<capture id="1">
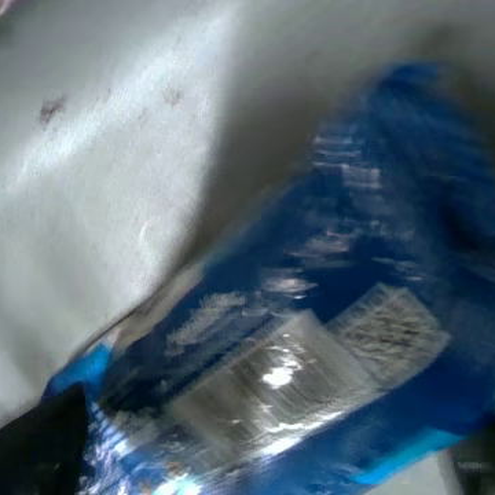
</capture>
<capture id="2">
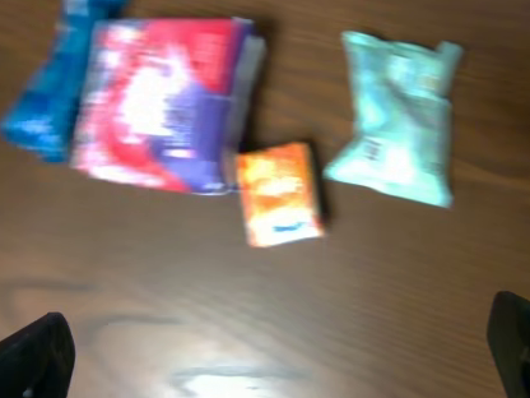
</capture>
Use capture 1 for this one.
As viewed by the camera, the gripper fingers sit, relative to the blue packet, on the left.
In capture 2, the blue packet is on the right.
